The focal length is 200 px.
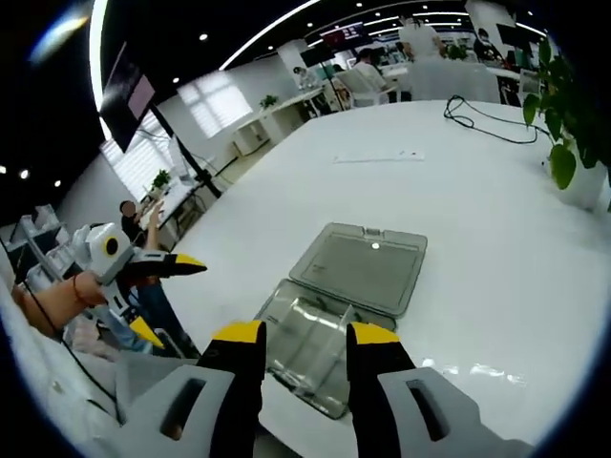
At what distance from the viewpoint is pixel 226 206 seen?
68.6cm

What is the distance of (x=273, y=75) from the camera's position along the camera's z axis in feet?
15.92

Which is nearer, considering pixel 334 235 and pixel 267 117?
pixel 334 235

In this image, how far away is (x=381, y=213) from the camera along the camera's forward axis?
13.30 inches

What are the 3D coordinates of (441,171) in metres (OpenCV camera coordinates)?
(0.281, -0.130, 0.336)

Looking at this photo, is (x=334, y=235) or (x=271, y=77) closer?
(x=334, y=235)

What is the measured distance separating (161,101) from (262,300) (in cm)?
566.6

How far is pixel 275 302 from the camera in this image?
0.26 metres

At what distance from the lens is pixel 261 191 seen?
631 millimetres

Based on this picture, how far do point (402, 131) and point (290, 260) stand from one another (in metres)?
0.53

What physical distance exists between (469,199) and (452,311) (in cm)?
20.3

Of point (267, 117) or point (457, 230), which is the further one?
point (267, 117)

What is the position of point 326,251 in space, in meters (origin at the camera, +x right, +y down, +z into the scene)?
(0.030, 0.026, 0.299)

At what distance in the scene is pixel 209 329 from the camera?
317 mm

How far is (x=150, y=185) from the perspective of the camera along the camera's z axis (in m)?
3.61

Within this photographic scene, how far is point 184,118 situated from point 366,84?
447.5 cm

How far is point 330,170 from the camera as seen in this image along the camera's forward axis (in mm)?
527

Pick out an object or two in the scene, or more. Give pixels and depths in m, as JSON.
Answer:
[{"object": "box", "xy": [334, 296], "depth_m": 0.226}]
